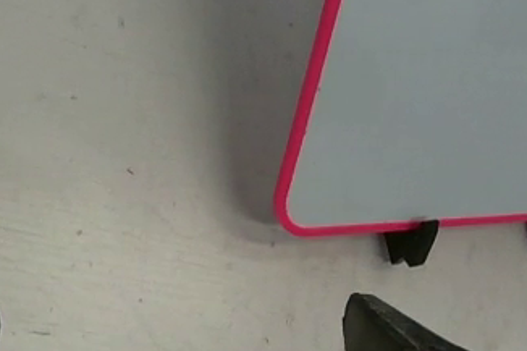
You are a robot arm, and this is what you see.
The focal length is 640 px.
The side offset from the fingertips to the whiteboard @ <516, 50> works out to 18 cm right.
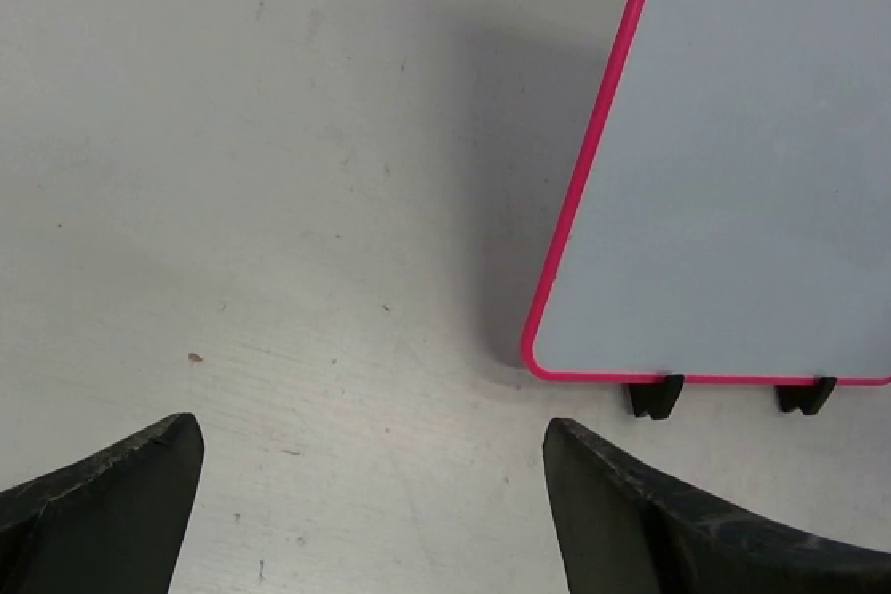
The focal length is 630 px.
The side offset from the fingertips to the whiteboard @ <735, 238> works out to 20 cm right.
